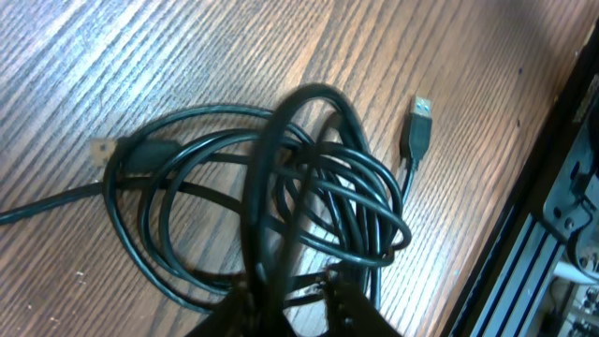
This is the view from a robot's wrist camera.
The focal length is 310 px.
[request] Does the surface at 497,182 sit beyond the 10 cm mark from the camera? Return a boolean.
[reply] True
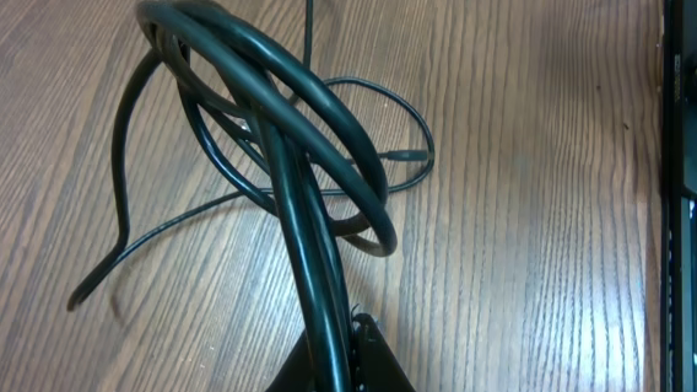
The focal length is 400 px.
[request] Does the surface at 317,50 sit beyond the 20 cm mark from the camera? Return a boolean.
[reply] True
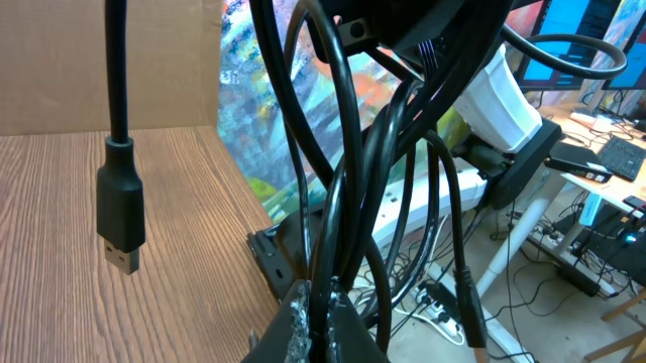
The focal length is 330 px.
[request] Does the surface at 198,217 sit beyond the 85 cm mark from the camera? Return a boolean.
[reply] False
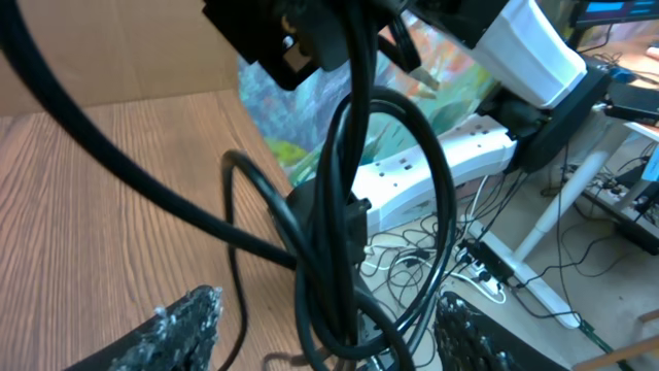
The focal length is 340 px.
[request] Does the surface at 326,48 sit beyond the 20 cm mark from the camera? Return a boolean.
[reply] False
